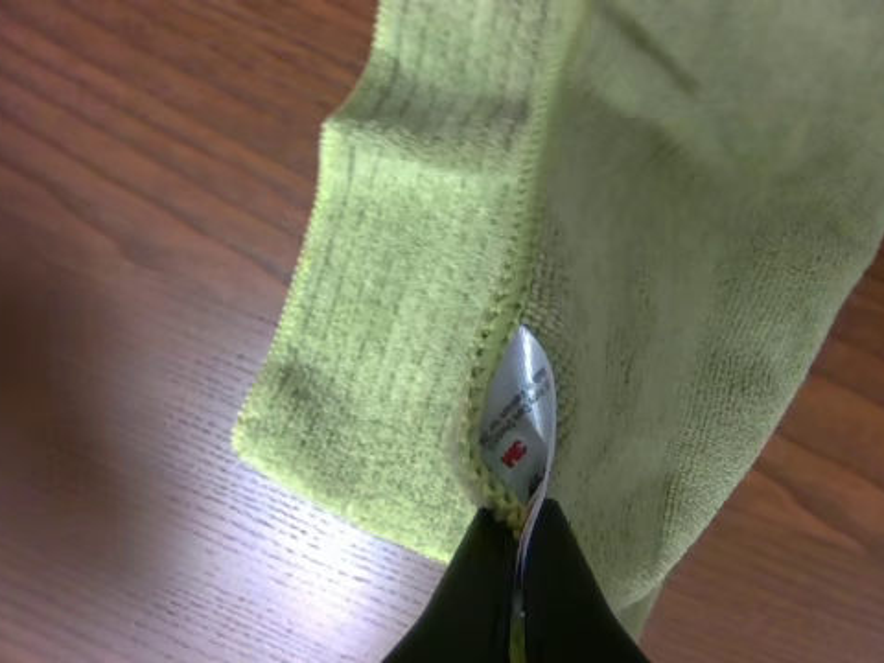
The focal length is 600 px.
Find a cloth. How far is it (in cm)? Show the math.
Position in the image: (617, 168)
Endpoints: (342, 108), (824, 334)
Apparent span = sqrt((824 - 342)^2 + (334 - 108)^2) = 532 px
Real span: about 17.7 cm
Distance = focal length * real span / apparent span = 600 * 17.7 / 532 = 20.0 cm
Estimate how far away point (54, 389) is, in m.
0.223
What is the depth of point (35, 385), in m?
0.223
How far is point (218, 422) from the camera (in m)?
0.220
